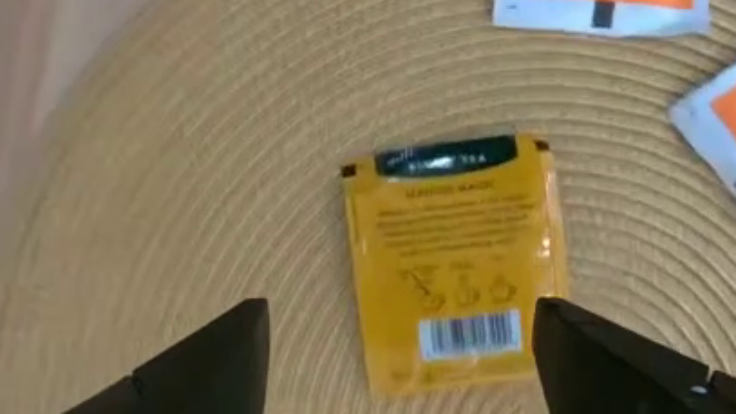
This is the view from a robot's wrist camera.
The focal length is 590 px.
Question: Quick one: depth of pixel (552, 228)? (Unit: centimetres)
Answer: 18.3

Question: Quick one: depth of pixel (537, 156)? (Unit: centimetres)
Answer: 18.5

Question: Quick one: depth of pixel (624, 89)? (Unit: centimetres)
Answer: 18.9

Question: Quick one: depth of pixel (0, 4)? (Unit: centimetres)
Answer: 19.2

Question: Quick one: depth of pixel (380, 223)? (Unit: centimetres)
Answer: 18.2

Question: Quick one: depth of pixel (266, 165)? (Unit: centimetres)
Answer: 18.8

